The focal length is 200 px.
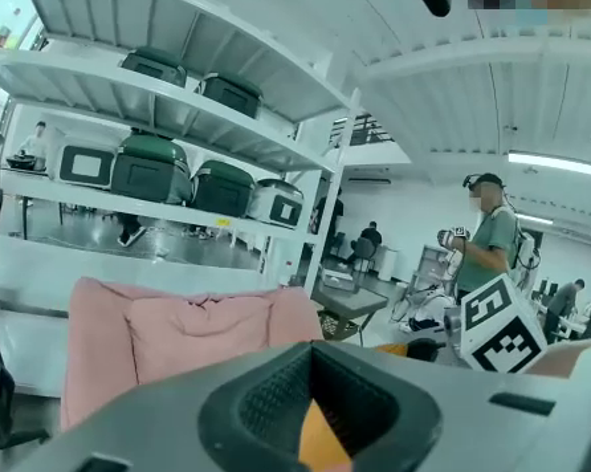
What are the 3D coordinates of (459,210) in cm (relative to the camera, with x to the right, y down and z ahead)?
(322.7, -52.0, 323.9)

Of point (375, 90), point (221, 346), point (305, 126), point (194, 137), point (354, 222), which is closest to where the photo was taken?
point (221, 346)

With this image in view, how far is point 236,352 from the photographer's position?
465mm

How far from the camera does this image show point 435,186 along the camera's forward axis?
3588mm

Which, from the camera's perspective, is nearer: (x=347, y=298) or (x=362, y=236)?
(x=347, y=298)

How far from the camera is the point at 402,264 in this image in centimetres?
404.2

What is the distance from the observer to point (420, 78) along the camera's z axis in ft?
4.982

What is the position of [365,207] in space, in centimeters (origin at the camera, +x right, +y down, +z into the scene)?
(172.6, -71.3, 476.1)

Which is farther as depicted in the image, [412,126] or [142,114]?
[412,126]

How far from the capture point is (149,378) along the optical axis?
0.332 meters

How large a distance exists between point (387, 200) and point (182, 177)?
4.492 m

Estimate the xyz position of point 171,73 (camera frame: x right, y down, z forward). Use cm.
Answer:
(-53.1, -68.5, 63.4)

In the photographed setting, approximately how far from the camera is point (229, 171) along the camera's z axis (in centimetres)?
90.4

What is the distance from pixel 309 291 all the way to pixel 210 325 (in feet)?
2.569

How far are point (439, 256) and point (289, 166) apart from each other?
3.785 meters

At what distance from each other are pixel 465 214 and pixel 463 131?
73.40 inches

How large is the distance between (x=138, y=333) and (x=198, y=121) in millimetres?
910

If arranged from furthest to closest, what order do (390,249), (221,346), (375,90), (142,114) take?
(390,249)
(375,90)
(142,114)
(221,346)

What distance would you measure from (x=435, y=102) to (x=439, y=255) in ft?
9.585

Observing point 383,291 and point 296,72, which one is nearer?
point 296,72

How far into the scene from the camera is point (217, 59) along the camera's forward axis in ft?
2.762

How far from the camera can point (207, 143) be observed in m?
1.145

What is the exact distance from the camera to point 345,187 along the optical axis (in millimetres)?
5191
